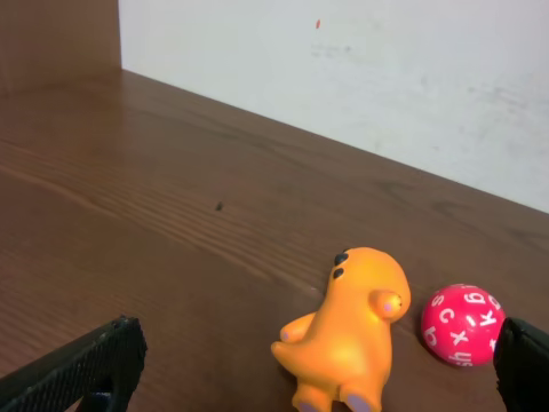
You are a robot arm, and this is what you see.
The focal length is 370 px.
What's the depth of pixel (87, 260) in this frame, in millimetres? 329mm
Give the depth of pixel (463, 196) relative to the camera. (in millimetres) 536mm
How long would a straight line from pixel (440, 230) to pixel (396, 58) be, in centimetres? 25.7cm
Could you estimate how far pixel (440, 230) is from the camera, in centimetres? 45.1cm
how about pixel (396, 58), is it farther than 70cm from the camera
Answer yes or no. no
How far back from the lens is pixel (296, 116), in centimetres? 62.7cm
